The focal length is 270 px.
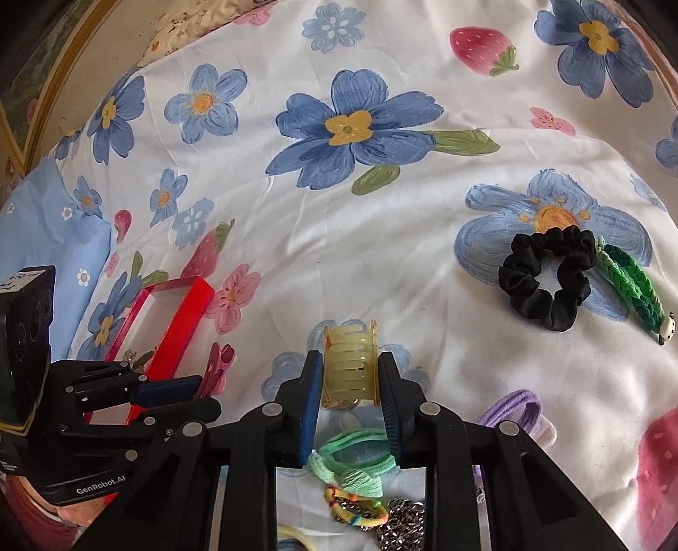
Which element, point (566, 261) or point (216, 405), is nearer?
point (566, 261)

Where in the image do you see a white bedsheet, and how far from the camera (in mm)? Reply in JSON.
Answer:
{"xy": [298, 252], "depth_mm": 244}

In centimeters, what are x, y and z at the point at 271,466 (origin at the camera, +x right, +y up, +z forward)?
(-2.0, -5.3, 5.9)

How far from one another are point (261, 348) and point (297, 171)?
26.7 centimetres

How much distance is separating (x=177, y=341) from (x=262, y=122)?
15.19 inches

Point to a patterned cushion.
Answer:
(198, 22)

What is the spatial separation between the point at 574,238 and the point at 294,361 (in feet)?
0.673

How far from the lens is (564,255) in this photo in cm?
11.7

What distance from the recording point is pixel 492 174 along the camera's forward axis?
0.218 metres

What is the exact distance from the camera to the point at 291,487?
0.118 metres

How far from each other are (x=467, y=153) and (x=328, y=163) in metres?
0.184

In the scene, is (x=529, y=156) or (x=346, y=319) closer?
(x=346, y=319)

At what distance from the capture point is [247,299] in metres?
0.240

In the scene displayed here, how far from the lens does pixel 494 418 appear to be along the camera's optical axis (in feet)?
0.301

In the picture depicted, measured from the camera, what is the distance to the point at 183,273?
358 mm

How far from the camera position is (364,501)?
10.0cm

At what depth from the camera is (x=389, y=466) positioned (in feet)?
0.339

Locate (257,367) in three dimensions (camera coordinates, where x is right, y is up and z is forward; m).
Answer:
(-0.062, -0.068, 0.186)

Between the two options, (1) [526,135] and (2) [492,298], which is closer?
(2) [492,298]

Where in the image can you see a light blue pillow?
[47,234]
